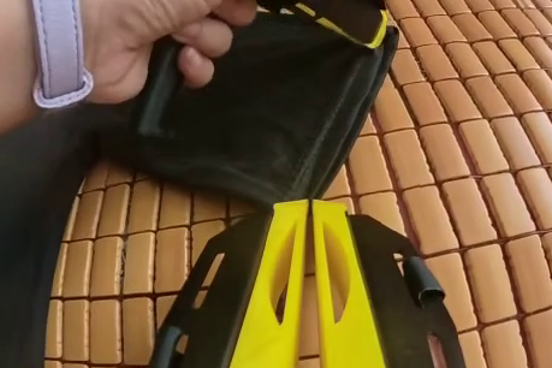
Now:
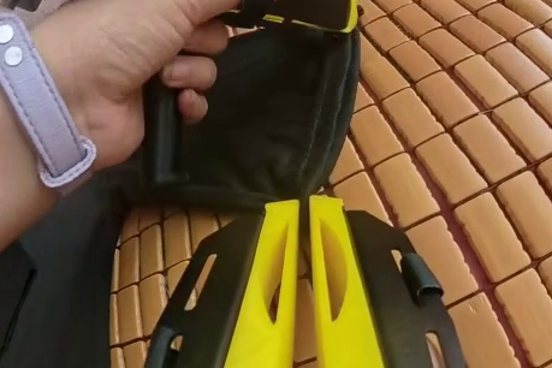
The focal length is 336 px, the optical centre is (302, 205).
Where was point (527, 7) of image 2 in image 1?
[541, 88]
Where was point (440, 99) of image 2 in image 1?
[438, 150]
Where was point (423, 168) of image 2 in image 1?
[405, 212]
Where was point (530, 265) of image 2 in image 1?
[476, 327]
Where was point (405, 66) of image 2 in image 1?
[415, 106]
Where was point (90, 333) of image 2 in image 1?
[33, 277]
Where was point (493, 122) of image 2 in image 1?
[480, 188]
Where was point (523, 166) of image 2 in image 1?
[494, 238]
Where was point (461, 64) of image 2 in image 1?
[466, 123]
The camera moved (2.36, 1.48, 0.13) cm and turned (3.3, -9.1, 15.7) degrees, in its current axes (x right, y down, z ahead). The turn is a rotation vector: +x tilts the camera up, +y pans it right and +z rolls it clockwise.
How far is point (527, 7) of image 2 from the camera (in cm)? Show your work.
Same point in image 1: (541, 88)
Lens distortion: too large to triangulate
Depth ≈ 19.7 cm
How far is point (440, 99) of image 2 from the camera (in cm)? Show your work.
Same point in image 1: (438, 150)
Lens distortion: too large to triangulate
Depth ≈ 19.9 cm
